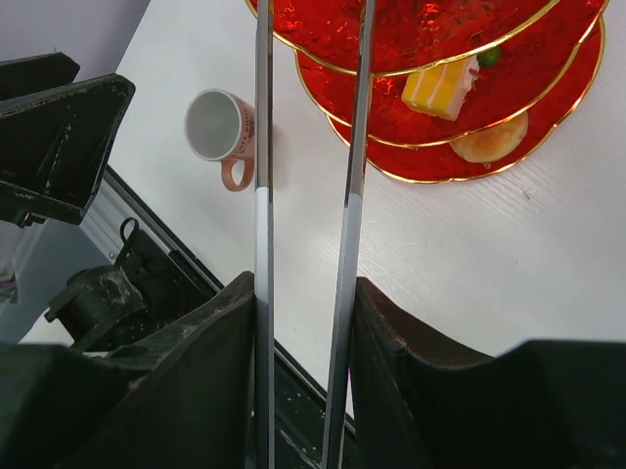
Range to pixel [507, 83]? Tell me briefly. The depth is 0.23 m.
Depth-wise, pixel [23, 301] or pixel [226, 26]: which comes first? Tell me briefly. Pixel [226, 26] is in front.
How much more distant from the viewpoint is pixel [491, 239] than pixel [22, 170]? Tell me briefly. Roughly 0.18 m farther from the camera.
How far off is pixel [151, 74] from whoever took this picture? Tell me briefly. Its depth is about 0.51 m.
